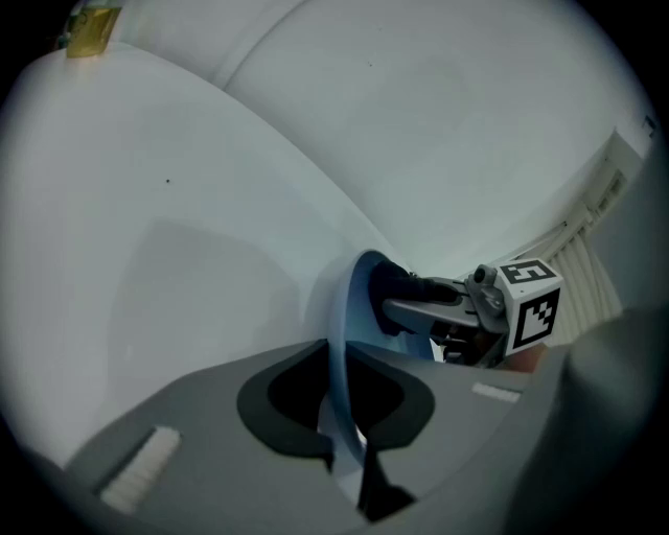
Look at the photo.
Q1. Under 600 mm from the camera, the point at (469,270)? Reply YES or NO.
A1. NO

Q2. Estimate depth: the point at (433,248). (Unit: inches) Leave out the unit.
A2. 28.9

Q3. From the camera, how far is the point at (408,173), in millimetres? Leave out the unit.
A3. 383

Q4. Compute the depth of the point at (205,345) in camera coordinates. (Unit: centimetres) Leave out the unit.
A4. 6.9

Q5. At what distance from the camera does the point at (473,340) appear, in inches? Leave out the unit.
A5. 4.4

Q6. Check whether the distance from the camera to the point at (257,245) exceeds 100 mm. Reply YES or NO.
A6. YES

